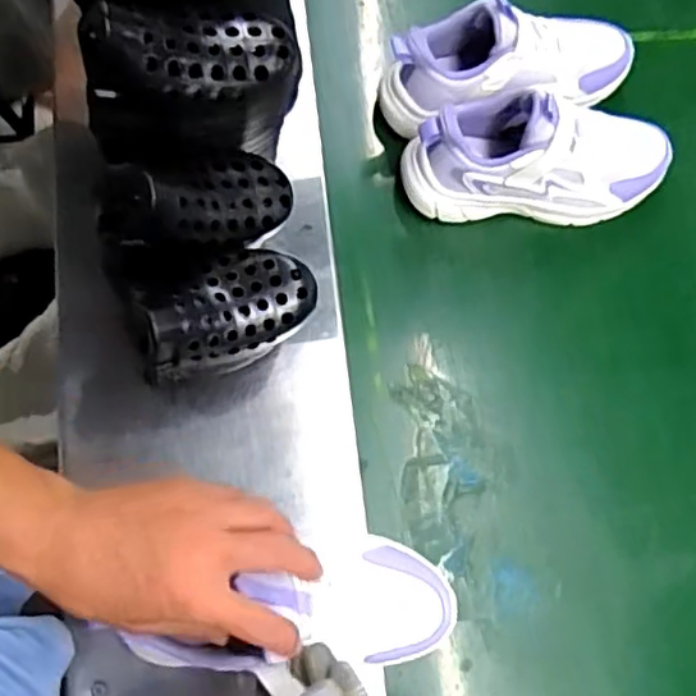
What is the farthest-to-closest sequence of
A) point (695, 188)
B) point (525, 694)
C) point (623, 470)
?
point (695, 188) → point (623, 470) → point (525, 694)

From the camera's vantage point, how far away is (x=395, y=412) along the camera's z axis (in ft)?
2.150

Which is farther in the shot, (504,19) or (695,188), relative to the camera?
(695,188)

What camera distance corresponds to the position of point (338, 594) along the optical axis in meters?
0.525

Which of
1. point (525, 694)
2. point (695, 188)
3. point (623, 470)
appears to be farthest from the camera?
point (695, 188)

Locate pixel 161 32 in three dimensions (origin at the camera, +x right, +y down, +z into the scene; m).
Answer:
(-0.117, -0.197, 0.475)

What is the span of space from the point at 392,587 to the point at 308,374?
187mm

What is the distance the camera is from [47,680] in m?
0.487

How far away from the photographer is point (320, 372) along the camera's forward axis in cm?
63.6

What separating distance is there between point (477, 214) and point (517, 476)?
0.237 metres

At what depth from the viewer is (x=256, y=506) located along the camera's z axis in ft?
1.491

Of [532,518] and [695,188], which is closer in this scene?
[532,518]

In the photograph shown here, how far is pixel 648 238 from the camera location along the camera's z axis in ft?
2.348

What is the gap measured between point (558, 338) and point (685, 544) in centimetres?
20.4

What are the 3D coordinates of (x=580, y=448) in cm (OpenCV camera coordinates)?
(20.3, 8.9, 67.0)

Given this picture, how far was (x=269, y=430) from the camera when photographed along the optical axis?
2.030 feet

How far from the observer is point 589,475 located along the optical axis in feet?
2.179

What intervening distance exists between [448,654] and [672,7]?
0.686m

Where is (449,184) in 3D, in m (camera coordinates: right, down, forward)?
(0.088, -0.141, 0.664)

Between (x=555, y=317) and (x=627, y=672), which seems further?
(x=555, y=317)

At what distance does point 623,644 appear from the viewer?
619 millimetres

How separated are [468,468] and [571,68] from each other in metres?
0.371

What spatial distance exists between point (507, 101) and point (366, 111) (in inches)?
7.45
